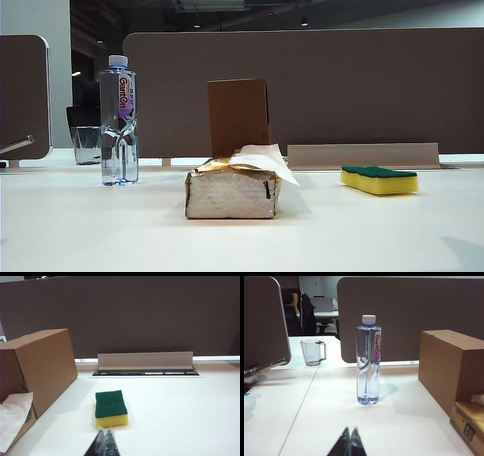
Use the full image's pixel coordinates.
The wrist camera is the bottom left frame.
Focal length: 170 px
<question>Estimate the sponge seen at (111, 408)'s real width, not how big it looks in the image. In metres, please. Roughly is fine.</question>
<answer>0.07m</answer>
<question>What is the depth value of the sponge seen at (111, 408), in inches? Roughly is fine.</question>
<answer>15in</answer>
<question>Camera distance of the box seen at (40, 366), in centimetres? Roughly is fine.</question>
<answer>42cm</answer>
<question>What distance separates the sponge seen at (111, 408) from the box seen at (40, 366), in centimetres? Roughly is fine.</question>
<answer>20cm</answer>
